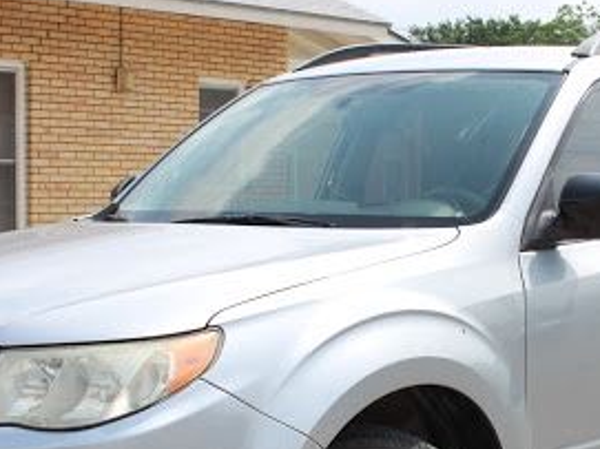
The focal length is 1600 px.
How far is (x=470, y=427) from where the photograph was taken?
14.9 ft

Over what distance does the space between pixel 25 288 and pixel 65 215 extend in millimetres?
10949

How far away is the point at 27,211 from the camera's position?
576 inches

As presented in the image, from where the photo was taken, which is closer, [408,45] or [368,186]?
[368,186]

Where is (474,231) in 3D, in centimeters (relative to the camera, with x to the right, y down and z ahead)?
(51, 2, 461)

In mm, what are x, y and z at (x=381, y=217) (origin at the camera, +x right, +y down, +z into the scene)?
(245, -20, 4775)

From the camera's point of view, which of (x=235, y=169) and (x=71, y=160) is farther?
(x=71, y=160)

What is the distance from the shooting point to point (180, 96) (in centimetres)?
1589

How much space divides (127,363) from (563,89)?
6.57 feet

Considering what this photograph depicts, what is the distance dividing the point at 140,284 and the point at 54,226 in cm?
138

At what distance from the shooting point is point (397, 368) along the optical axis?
13.6 feet

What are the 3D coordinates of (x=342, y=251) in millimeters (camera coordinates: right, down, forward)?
(115, 72, 4350)

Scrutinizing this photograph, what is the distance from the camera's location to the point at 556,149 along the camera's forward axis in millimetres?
4927

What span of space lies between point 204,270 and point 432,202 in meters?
0.95

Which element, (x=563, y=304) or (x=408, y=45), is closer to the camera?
(x=563, y=304)

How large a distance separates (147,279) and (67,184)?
36.2 feet

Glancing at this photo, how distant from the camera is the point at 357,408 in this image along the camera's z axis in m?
4.02

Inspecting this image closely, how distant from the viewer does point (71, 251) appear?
4.57m

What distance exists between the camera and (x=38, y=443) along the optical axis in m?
3.65

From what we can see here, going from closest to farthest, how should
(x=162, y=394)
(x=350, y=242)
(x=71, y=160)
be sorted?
(x=162, y=394)
(x=350, y=242)
(x=71, y=160)

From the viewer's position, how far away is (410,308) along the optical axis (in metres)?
4.26

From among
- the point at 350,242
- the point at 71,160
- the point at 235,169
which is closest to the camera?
the point at 350,242

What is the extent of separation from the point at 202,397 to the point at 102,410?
233mm
